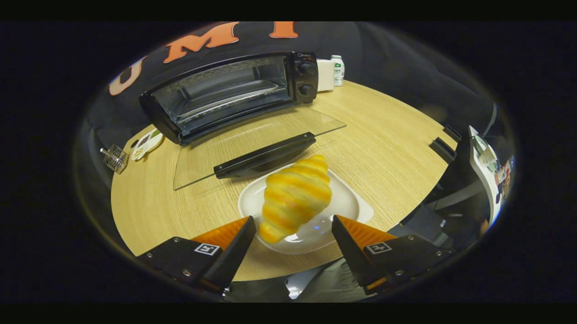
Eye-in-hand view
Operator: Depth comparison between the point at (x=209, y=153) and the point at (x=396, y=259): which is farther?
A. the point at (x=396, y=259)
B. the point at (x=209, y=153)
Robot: B
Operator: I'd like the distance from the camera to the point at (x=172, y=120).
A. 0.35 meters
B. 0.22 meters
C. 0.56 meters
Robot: B
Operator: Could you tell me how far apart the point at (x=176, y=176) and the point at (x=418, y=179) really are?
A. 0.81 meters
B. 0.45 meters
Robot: B
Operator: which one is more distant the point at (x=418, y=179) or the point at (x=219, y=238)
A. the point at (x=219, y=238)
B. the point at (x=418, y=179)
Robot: B
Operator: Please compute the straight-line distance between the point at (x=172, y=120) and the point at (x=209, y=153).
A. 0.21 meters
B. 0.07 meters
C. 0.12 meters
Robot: C
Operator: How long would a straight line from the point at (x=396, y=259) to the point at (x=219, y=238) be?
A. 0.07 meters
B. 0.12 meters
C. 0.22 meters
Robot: B
